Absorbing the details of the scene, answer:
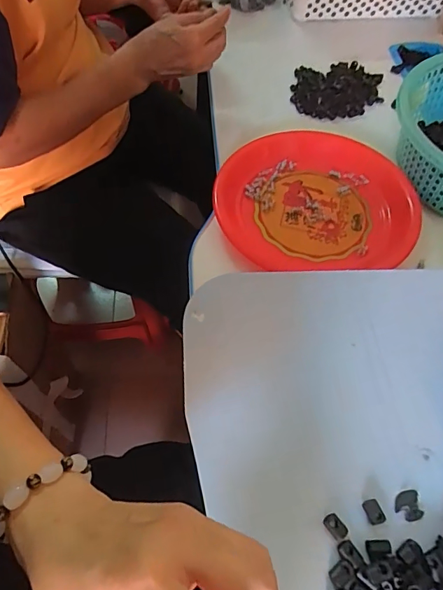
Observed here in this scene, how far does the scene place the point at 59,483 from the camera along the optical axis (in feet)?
0.779

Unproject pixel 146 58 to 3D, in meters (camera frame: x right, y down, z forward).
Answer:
(-0.092, -0.286, 0.505)

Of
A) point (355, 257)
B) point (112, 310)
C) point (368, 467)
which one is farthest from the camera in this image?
point (112, 310)

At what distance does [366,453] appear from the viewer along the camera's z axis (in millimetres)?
324

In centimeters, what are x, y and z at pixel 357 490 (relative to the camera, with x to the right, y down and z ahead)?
(9.6, 13.8, 31.2)

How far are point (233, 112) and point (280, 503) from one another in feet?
1.646

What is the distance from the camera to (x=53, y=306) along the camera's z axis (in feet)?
3.550

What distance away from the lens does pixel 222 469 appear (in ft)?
1.016

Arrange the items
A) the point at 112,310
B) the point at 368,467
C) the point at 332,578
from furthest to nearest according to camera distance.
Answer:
the point at 112,310 → the point at 368,467 → the point at 332,578

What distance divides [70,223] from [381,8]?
1.998ft

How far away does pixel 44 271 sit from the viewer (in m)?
0.692

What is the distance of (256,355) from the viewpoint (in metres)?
0.359

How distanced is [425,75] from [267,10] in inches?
13.30

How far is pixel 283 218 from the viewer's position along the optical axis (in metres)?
0.505

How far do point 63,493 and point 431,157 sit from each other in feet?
1.566

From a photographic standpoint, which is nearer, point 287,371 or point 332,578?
point 332,578

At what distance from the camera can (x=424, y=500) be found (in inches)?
12.25

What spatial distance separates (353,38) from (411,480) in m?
0.717

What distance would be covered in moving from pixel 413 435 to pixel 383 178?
31.6cm

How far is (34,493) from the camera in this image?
0.754ft

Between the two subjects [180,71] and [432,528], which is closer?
[432,528]

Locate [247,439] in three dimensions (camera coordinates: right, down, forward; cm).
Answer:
(1.9, 10.9, 32.4)

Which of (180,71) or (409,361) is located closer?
(409,361)
